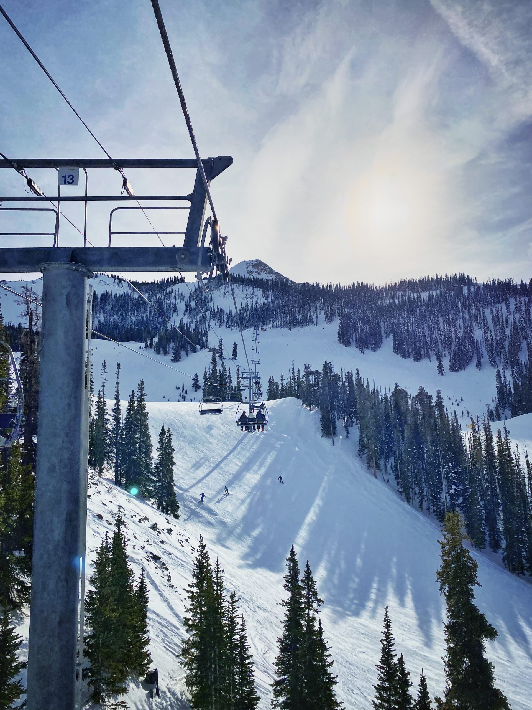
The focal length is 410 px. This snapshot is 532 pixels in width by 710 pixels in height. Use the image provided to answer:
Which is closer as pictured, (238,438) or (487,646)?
(487,646)

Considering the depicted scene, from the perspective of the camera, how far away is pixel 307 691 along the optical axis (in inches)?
634

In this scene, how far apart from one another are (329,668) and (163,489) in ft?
77.4

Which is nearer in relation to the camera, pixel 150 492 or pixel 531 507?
pixel 150 492

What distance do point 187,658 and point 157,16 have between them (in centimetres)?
2331

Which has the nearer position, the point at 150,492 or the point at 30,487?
the point at 30,487

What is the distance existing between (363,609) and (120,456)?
30880 mm

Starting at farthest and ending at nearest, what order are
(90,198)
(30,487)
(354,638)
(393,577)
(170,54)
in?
(393,577), (354,638), (30,487), (90,198), (170,54)

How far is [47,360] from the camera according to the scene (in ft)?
14.2

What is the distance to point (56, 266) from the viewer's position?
15.1 ft

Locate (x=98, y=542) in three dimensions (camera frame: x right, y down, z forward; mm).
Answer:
(-9432, 10540, 23000)

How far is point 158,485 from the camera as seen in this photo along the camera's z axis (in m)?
46.5

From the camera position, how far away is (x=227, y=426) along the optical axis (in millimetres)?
72125

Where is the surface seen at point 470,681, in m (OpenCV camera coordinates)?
(8.39, 13.36, 16.75)

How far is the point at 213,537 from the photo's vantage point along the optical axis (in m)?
42.7

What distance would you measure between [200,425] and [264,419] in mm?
46281

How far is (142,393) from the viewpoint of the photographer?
192 ft

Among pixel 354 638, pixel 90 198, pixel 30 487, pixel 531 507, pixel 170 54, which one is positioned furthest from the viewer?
pixel 531 507

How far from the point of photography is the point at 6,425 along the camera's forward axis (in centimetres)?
805

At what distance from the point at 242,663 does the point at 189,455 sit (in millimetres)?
44421

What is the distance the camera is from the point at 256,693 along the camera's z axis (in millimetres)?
18672

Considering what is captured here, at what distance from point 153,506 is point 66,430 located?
1718 inches

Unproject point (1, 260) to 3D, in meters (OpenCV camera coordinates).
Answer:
(-3.14, -1.12, 4.86)
